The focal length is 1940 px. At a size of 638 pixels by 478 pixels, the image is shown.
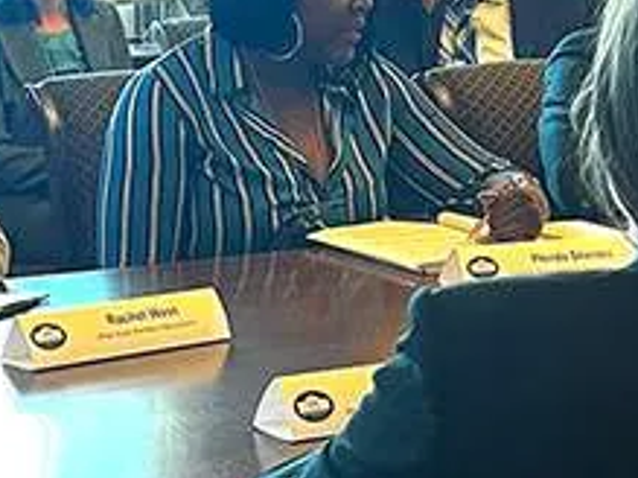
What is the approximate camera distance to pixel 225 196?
261cm

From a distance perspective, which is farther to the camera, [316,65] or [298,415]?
[316,65]

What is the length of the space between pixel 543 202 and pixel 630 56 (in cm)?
133

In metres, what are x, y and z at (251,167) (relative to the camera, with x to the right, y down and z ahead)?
(-0.09, -0.10, 2.61)

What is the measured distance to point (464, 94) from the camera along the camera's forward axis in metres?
3.20

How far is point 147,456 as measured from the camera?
1678 mm

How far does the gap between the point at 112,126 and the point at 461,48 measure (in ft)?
7.27

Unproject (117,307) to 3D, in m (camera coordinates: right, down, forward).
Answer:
(-0.21, 0.07, 2.01)

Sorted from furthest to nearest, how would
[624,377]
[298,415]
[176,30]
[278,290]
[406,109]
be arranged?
[176,30] > [406,109] > [278,290] > [298,415] > [624,377]

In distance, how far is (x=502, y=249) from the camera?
7.68 ft

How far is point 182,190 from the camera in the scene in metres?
2.61

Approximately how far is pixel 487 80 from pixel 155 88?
0.80 m

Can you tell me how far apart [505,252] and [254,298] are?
312 millimetres

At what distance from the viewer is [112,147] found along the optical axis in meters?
2.64

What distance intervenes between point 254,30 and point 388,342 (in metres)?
0.68

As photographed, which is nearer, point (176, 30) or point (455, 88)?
point (455, 88)

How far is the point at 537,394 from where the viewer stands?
120 centimetres

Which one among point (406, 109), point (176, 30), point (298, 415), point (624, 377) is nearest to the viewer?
point (624, 377)

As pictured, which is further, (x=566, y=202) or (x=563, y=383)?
(x=566, y=202)

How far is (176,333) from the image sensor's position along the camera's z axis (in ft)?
6.67

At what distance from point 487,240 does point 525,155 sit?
0.78 metres

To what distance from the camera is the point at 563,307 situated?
120 cm

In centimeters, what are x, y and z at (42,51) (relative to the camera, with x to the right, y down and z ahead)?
(-62, -42, 435)
